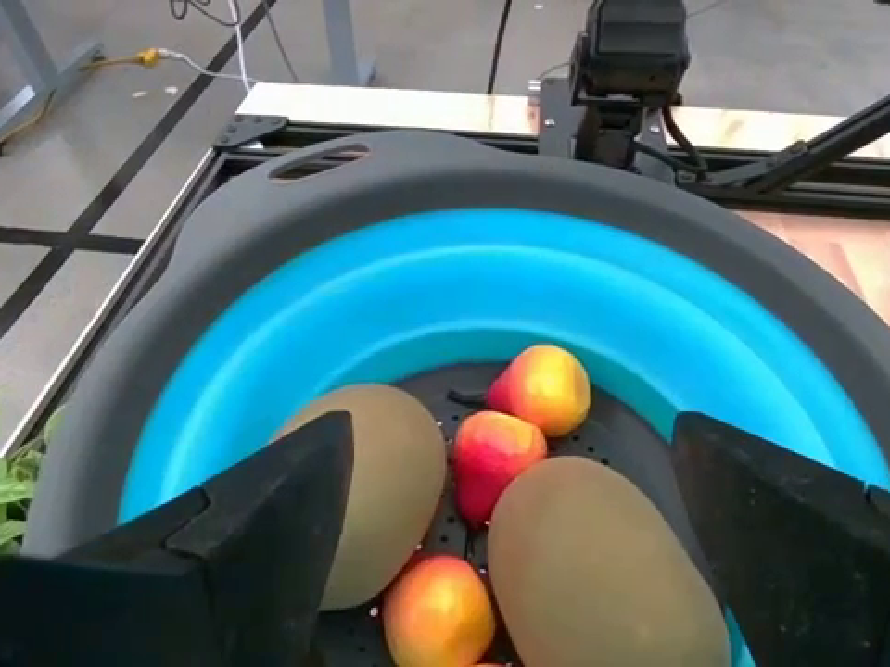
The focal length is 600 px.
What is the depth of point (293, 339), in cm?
18.7
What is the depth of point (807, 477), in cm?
7.7
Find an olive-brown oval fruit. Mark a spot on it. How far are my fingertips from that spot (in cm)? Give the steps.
Where the fingertips would meet: pixel (518, 443), depth ≈ 11.0 cm
Olive-brown oval fruit: pixel (603, 595), depth ≈ 13.8 cm
Ahead = object depth - fingertip depth = 13.8 - 11.0 = 2.8 cm
Right of the fingertips ≈ 2.2 cm
Down from the fingertips ≈ 4.0 cm
Distance = sqrt(ahead^2 + right^2 + down^2) = sqrt(2.8^2 + 2.2^2 + 4.0^2) = 5.4 cm
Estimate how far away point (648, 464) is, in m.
0.200
